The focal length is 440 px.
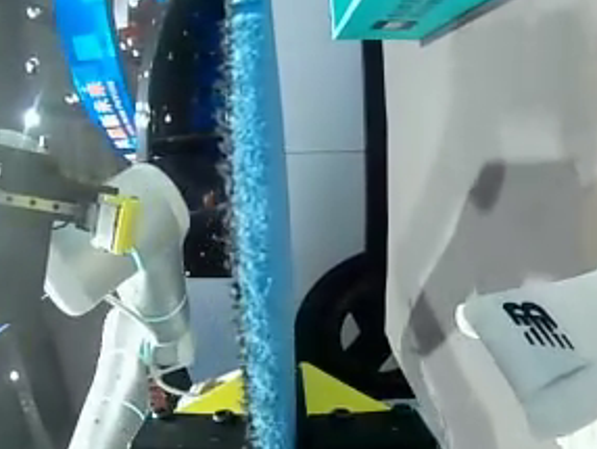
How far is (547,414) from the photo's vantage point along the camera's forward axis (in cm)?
9.9

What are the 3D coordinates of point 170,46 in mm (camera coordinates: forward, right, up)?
(2509, -792, 1099)

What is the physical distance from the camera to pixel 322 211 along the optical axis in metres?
2.691

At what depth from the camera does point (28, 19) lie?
548.1 cm

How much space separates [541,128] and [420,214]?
0.390 meters

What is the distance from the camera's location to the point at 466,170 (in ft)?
1.719

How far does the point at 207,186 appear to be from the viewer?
2.780 m

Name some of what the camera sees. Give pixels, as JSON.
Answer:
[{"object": "insole", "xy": [249, 143]}]

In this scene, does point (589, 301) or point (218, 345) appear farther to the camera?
point (218, 345)

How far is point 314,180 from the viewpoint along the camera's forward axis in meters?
2.651

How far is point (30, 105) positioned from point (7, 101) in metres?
0.493

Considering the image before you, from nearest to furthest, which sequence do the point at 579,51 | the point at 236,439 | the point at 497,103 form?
the point at 236,439, the point at 579,51, the point at 497,103

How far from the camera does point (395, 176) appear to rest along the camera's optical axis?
2.847ft

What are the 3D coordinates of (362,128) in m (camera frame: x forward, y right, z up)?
(2.622, 0.387, 0.581)

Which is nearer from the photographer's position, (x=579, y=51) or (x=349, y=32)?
(x=579, y=51)

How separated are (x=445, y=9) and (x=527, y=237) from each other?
0.266m

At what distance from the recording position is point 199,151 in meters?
2.737

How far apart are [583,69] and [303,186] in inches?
94.28
